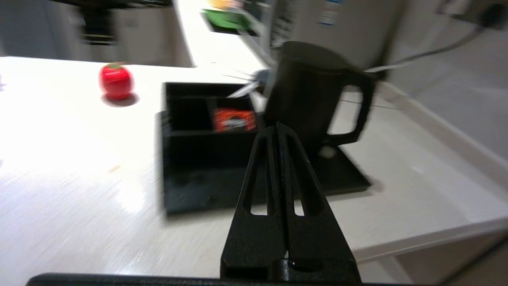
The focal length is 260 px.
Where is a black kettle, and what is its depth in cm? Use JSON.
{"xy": [312, 74], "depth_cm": 37.7}
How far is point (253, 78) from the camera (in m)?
0.736
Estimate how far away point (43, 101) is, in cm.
48.5
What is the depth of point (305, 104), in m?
0.409
